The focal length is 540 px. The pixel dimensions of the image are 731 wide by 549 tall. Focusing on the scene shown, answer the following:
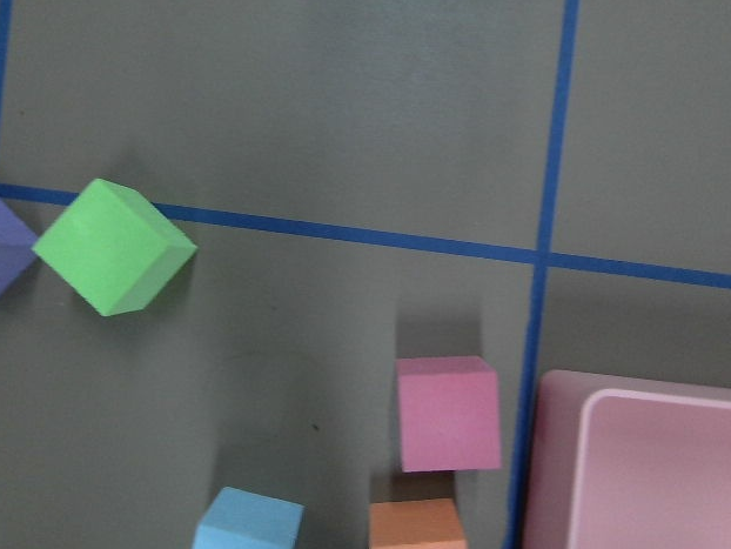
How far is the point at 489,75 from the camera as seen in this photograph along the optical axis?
384 millimetres

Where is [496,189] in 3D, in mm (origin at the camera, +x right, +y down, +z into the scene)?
(93, -60, 386)

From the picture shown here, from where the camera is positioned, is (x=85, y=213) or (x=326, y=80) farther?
(x=326, y=80)

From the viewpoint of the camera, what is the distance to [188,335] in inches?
15.41

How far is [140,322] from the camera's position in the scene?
39.1cm

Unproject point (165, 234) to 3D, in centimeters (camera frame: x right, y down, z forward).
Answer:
(-12.6, -2.5, 34.2)

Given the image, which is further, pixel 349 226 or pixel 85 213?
pixel 349 226

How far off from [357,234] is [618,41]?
0.229 m

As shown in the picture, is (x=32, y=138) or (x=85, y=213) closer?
(x=85, y=213)

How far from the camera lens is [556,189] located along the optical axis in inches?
15.18

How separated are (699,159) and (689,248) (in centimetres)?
6.4

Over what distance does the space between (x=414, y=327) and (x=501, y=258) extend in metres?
0.079

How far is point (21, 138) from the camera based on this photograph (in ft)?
1.275

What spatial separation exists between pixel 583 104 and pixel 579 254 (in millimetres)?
106

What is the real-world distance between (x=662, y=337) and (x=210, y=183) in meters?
0.341

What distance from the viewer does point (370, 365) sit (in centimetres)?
39.0

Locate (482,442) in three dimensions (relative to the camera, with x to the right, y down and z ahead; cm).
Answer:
(7.1, 10.2, 33.0)

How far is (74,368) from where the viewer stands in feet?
1.288

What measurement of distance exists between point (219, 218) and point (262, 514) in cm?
20.7

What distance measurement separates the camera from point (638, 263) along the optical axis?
0.386 m

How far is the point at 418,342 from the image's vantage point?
0.390 m
